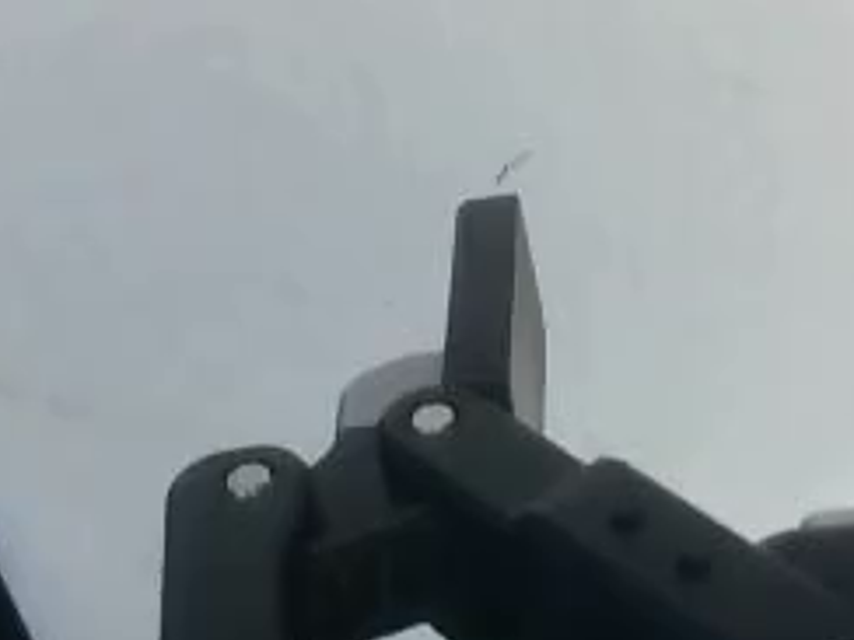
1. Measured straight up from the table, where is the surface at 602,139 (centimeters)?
0.0
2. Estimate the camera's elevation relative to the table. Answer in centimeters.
52.4
